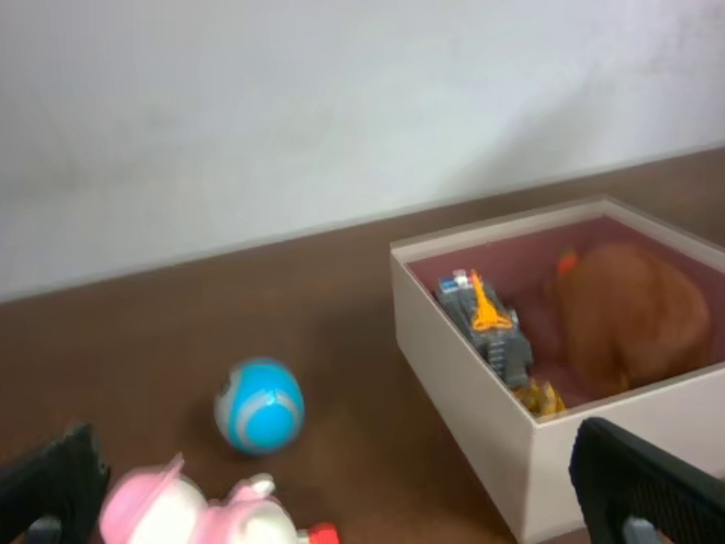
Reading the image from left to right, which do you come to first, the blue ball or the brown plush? The blue ball.
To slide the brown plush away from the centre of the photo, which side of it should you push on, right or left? Left.
